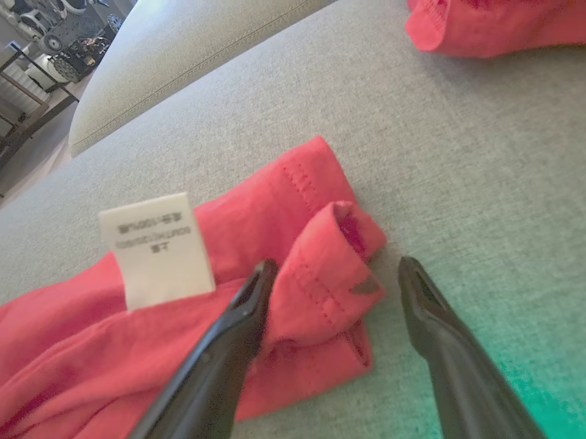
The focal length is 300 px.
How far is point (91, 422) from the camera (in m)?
0.10
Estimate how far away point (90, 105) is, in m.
0.49
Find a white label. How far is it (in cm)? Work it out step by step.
Location: (155, 250)
Edges: (142, 201), (169, 300)
Size in pixels = √((169 − 142)² + (300 − 201)²) = 103 px
Real size ≈ 3.3 cm
Depth = focal length × real size ÷ size in pixels = 300 × 3.3 ÷ 103 = 9.6 cm
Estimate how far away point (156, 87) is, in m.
0.45
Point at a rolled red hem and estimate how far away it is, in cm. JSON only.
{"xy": [333, 275], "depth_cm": 8.4}
